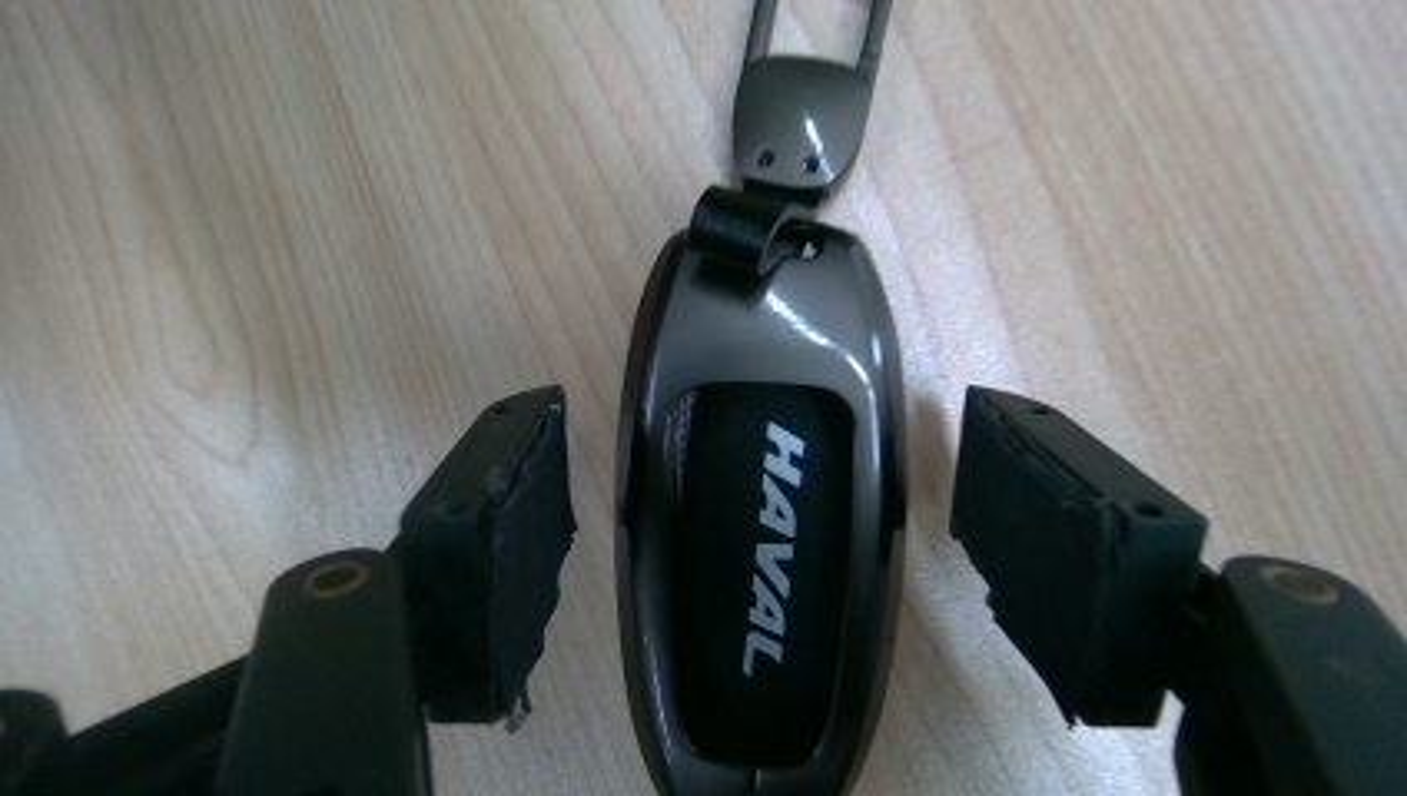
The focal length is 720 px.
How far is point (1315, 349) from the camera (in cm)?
11.2
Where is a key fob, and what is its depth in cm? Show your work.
Position in the image: (758, 462)
Opposite edges: (618, 494), (904, 494)
Span in pixels = 904 − 618 = 286 px
Real span ≈ 3.4 cm
Distance = focal length × real span / span in pixels = 720 × 3.4 / 286 = 8.6 cm
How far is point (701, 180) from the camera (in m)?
0.12
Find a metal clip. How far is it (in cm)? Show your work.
Position in the image: (804, 94)
Opposite edges: (742, 80), (869, 107)
Span in pixels = √((869 − 742)² + (107 − 80)²) = 130 px
Real span ≈ 2.0 cm
Distance = focal length × real span / span in pixels = 720 × 2.0 / 130 = 11.1 cm
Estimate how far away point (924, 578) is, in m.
0.12
